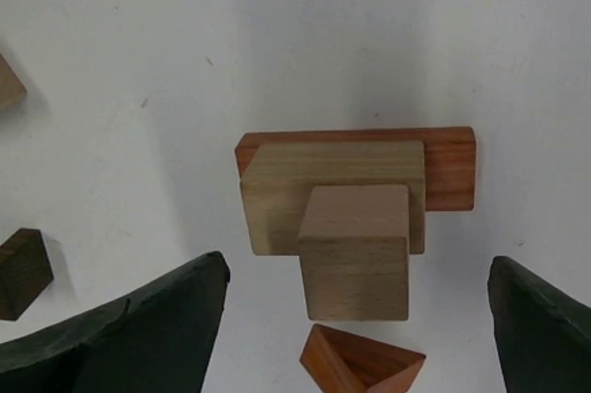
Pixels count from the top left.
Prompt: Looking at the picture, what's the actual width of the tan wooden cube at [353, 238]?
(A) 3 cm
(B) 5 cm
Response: (A)

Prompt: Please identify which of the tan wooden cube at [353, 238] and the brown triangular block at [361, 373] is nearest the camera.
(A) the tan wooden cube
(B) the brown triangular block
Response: (A)

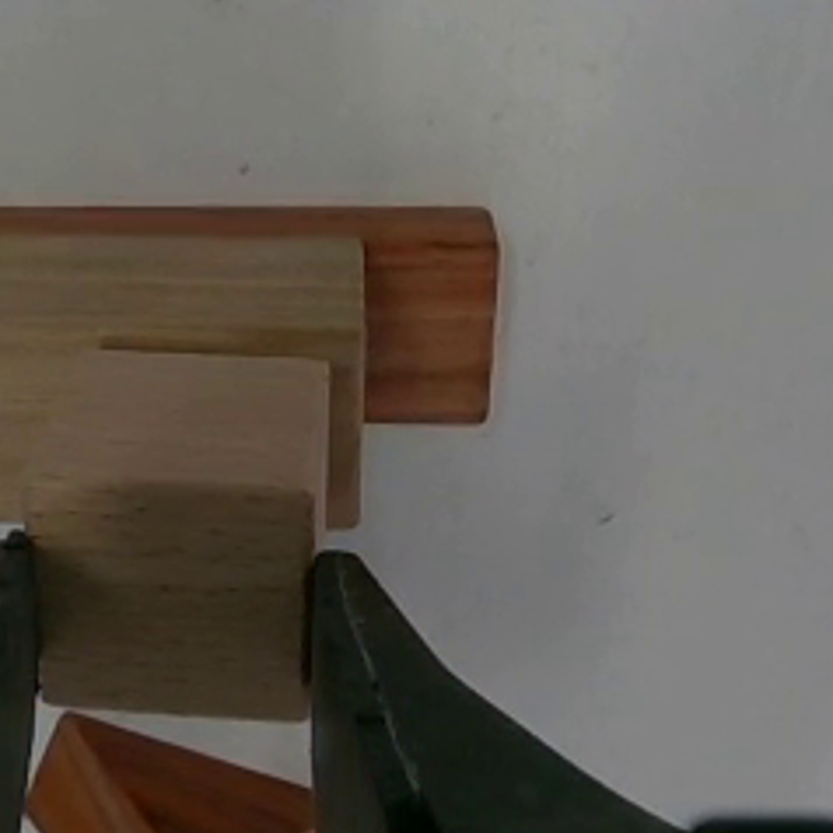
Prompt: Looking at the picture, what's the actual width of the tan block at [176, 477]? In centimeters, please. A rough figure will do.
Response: 3 cm

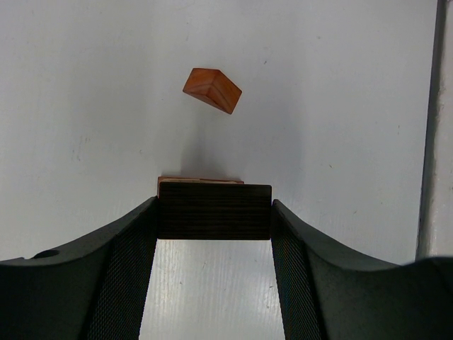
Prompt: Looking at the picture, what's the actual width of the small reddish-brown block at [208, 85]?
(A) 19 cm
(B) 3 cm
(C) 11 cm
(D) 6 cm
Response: (B)

